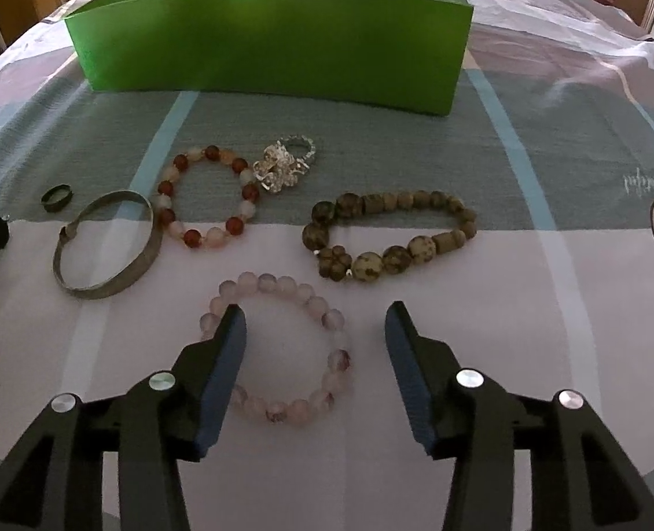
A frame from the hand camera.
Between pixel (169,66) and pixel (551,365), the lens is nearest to pixel (551,365).
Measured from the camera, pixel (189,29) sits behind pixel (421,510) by 7.0 centimeters.
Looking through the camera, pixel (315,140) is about 18.3 centimeters away.
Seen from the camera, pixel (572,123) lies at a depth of 20.3 centimeters.
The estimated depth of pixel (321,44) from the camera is 16.8 centimeters.
